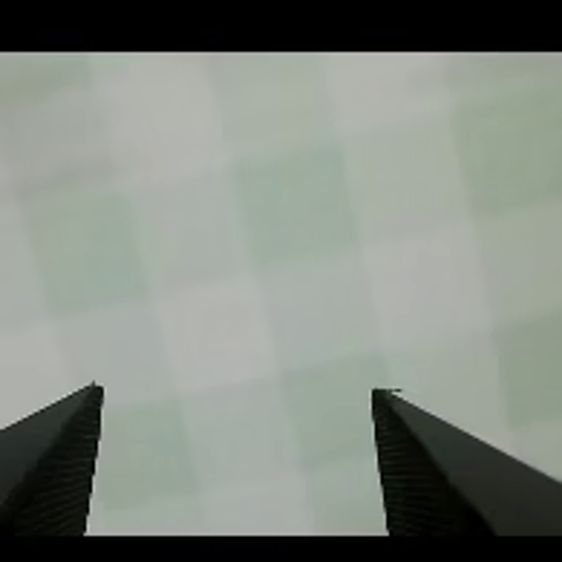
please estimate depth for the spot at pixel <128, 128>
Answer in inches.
9.7
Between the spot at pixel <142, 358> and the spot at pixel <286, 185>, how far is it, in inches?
3.3
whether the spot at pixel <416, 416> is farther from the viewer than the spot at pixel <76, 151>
No.
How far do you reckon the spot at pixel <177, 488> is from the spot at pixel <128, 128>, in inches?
5.4
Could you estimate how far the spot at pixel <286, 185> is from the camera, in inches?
9.8
